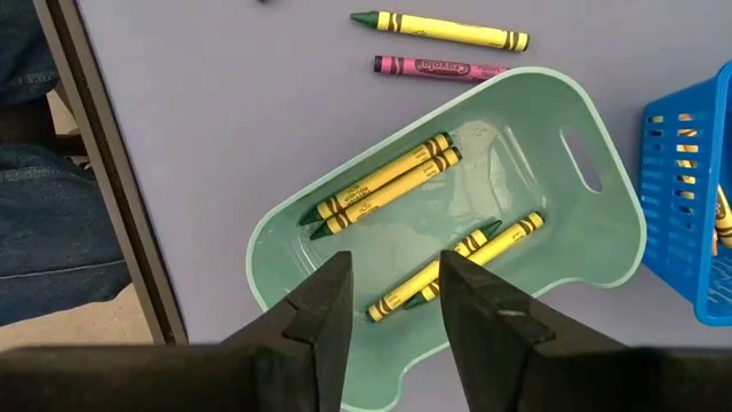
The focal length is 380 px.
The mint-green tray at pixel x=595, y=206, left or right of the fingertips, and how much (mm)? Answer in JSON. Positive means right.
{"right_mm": 96}
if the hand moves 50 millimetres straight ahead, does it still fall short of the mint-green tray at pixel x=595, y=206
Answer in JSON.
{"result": true}
